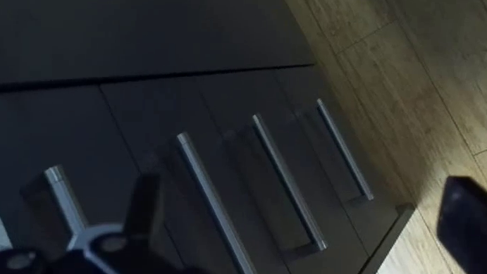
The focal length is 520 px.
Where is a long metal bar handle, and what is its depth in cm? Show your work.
Pixel: (287, 179)
Endpoints: (254, 114), (323, 249)
Size in pixels = sqrt((323 - 254)^2 + (249 - 114)^2) = 152 px
Real size: about 17.6 cm
Depth = focal length * real size / size in pixels = 520 * 17.6 / 152 = 60.2 cm
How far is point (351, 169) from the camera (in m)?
0.81
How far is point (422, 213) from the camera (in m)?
1.06
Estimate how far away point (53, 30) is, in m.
0.44
